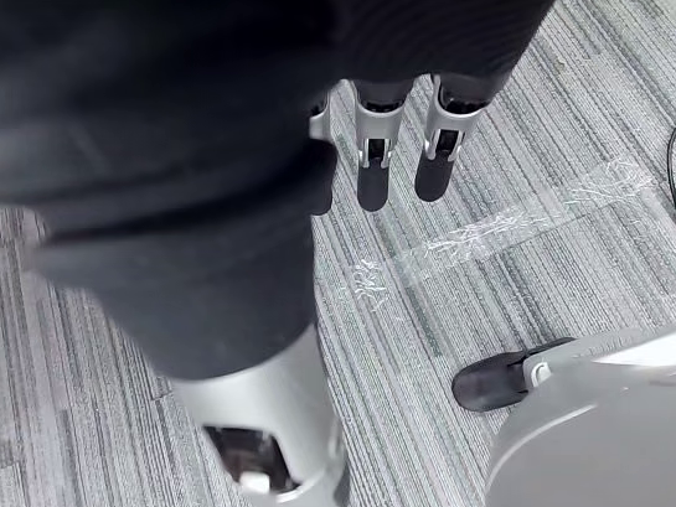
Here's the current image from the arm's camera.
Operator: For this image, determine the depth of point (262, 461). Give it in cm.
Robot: 9.1 centimetres
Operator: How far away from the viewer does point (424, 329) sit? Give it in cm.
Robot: 55.8 centimetres
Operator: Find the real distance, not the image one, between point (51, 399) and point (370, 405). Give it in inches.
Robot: 24.4 inches
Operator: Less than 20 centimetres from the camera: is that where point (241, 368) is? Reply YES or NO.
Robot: YES
